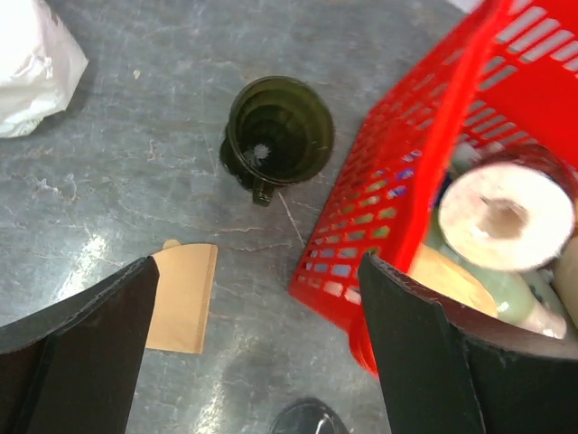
Question: Tell me the distance from the viewpoint to the spot at (280, 408).
1: 111.0 centimeters
2: 68.7 centimeters
3: 26.3 centimeters
4: 42.5 centimeters
Answer: 4

Question: How far is the spot at (79, 186) from me, looking through this camera?
1: 87.9 centimeters
2: 37.8 centimeters
3: 57.7 centimeters
4: 134.1 centimeters
Answer: 2

Question: The spot at (131, 284) is how far from the camera?
1: 11.6 centimeters
2: 5.3 centimeters
3: 2.5 centimeters
4: 1.1 centimeters
Answer: 1

